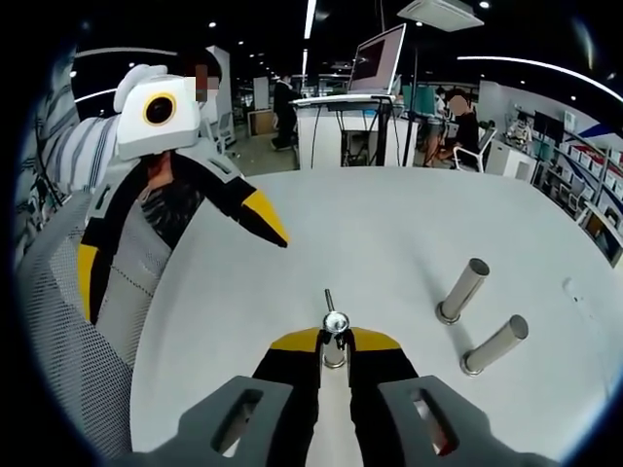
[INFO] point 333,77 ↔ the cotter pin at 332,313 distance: 18 feet.
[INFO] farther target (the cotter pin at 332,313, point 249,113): Point 249,113.
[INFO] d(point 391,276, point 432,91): 6 feet.
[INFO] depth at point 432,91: 4 feet.
